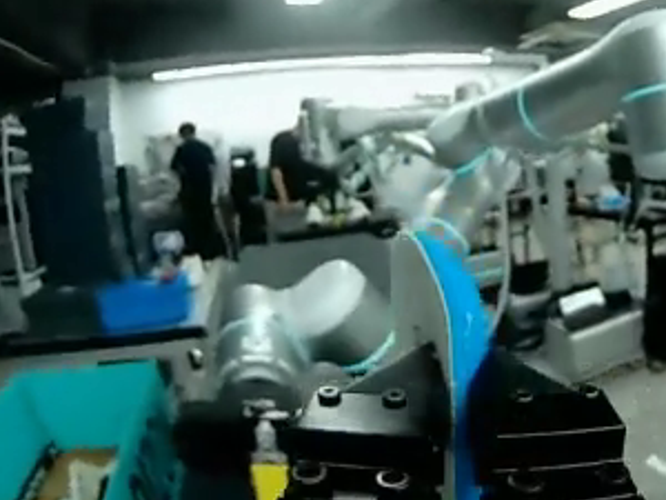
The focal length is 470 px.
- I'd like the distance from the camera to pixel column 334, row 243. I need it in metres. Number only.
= 2.412
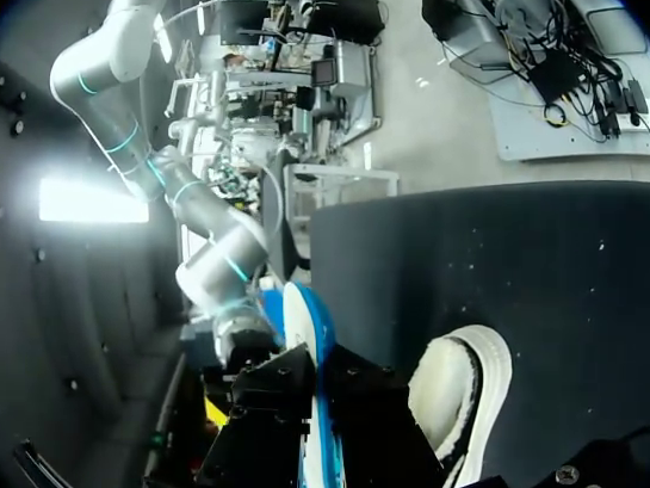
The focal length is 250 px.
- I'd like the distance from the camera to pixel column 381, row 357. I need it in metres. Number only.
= 0.360
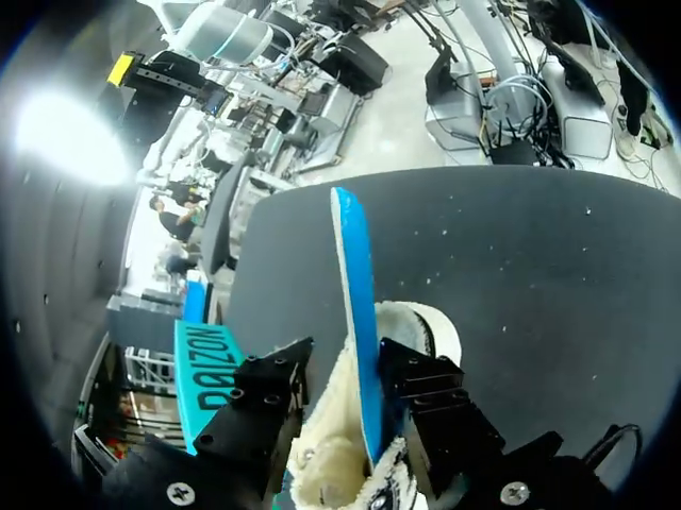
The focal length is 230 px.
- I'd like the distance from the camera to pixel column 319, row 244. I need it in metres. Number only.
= 0.303
